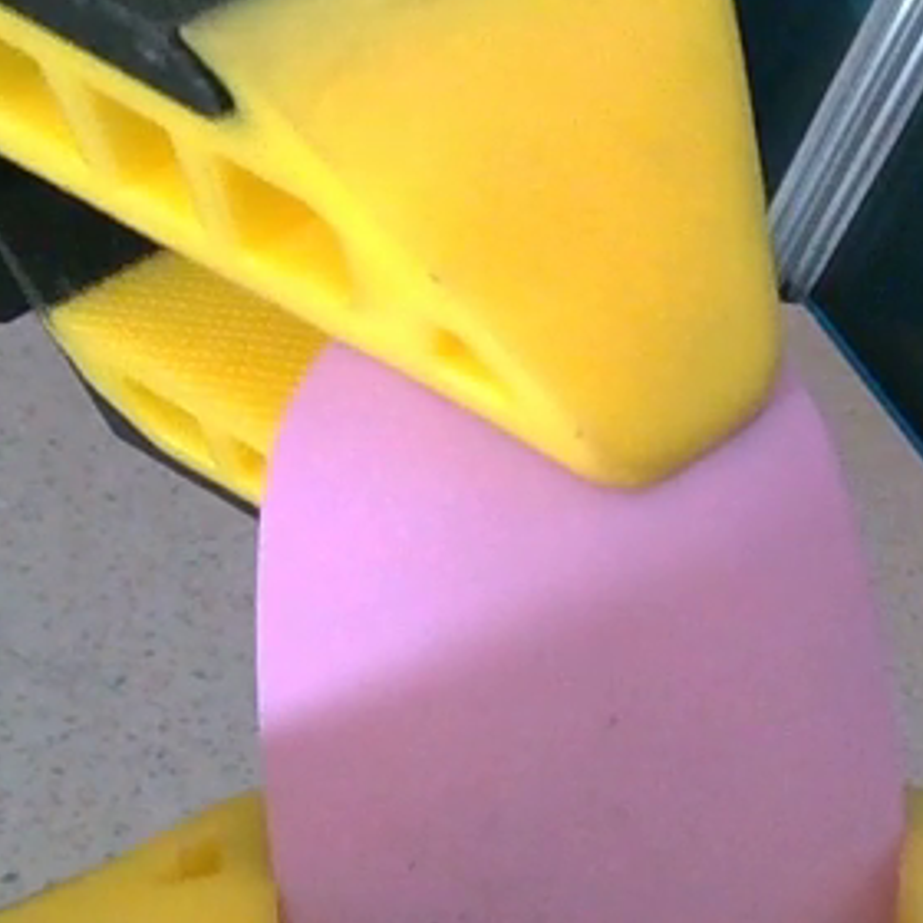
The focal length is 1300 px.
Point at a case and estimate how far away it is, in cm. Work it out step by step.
Position in the image: (571, 809)
Opposite edges: (262, 759), (901, 759)
Apparent span = 901 - 262 = 639 px
Physical span ≈ 4.1 cm
Depth = focal length × physical span / apparent span = 1300 × 4.1 / 639 = 8.3 cm
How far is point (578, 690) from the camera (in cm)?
7.9
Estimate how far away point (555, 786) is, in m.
0.08
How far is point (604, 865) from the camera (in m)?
0.08
